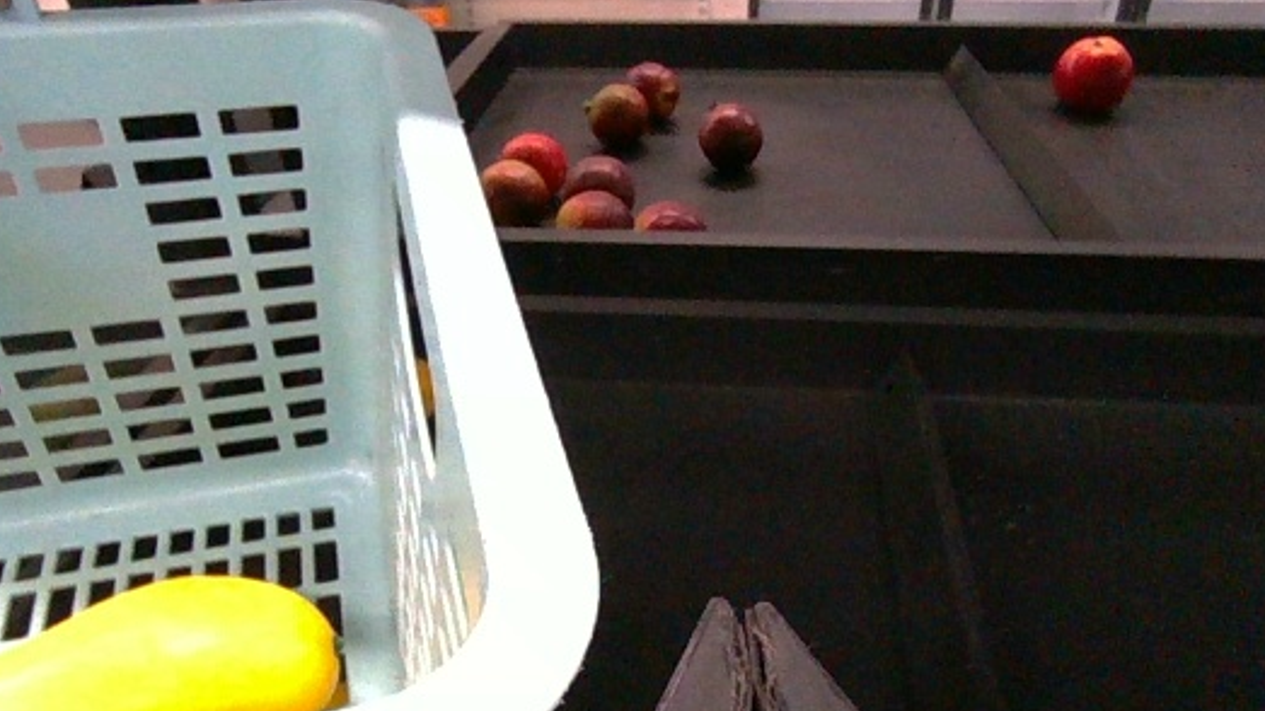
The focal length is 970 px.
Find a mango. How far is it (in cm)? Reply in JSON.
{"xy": [126, 683], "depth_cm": 28.0}
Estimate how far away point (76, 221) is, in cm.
32.0
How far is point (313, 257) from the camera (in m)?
0.352
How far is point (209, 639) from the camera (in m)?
0.290
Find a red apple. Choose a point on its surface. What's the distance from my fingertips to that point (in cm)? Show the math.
Where the fingertips would meet: at (736, 636), depth ≈ 10.0 cm
Red apple: at (1094, 68), depth ≈ 125.5 cm
Ahead = object depth - fingertip depth = 125.5 - 10.0 = 115.5 cm
Right of the fingertips ≈ 56.0 cm
Down from the fingertips ≈ -48.4 cm
Straight-line distance = sqrt(ahead^2 + right^2 + down^2) = sqrt(115.5^2 + 56.0^2 + (-48.4)^2) = 137.2 cm
